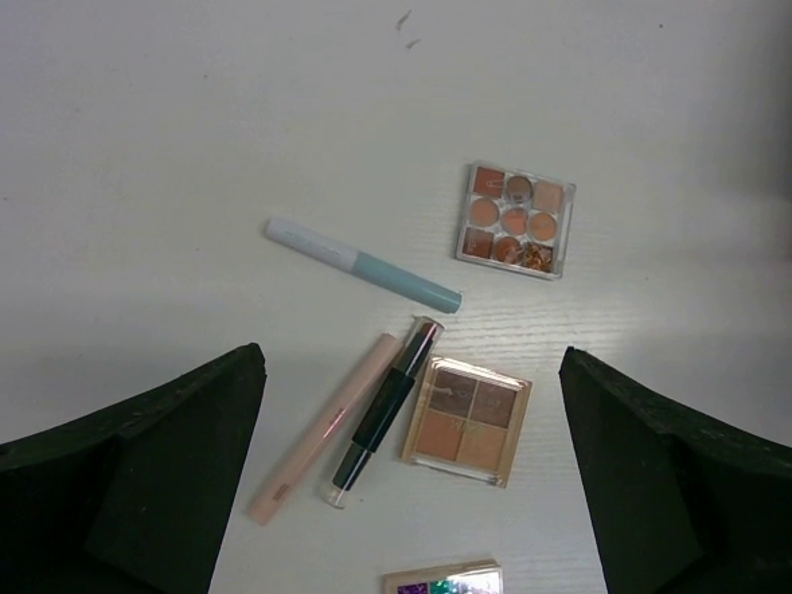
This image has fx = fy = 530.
Determine if the end effector, advanced 9 centimeters along its pointing direction, would still be short of the nine-pan palette at column 515, row 223. yes
How far across, left or right, is the nine-pan palette at column 515, row 223 from the jaws? right by 6.0 centimeters
How close are the fingertips to the glitter palette at column 455, row 587, distance-wise? 23.2 centimeters
